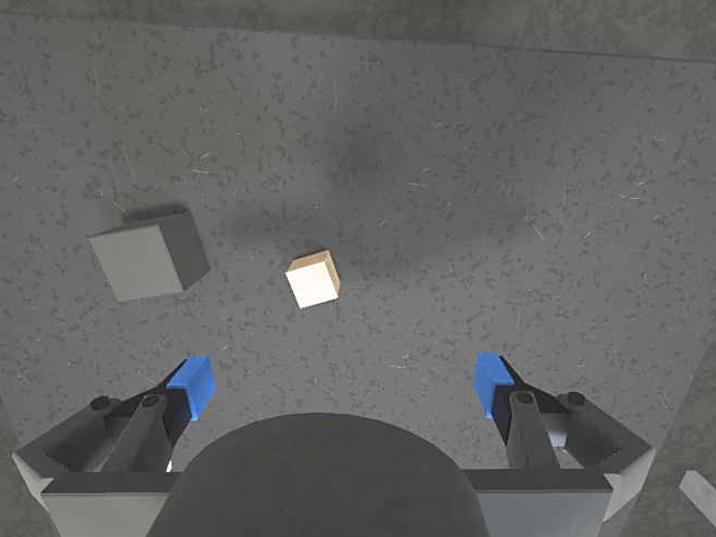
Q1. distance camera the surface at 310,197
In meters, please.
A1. 0.250

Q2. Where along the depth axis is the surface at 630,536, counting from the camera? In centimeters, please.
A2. 123.4

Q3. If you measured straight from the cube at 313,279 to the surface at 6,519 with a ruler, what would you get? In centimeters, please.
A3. 182.4

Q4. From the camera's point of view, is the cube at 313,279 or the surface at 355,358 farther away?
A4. surface at 355,358

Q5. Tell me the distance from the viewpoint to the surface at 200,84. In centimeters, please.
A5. 22.9

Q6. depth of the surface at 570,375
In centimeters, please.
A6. 29.5

